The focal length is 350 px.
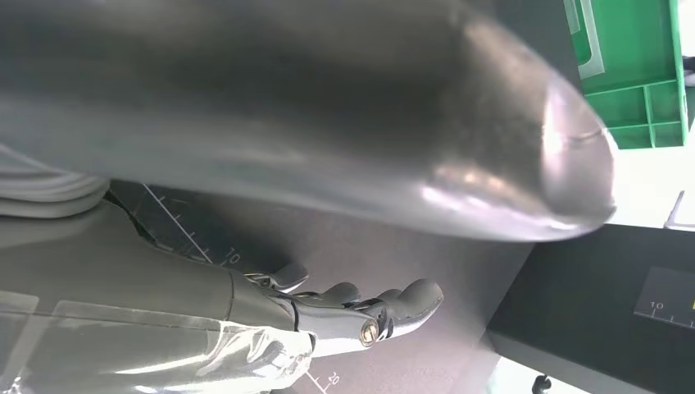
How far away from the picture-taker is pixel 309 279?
0.619 ft

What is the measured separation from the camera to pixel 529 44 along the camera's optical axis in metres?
0.334

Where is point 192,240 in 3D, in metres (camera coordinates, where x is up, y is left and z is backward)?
(-0.017, 0.067, -0.152)

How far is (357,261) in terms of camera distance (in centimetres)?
20.9

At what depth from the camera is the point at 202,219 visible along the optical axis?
0.155m

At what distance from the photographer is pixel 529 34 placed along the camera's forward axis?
0.333 m

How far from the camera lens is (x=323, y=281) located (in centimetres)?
19.4

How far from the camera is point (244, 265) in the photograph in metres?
0.167

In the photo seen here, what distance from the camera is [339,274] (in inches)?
7.89

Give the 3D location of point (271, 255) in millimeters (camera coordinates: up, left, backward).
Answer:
(-27, 37, -175)

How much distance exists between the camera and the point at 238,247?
16.5 cm
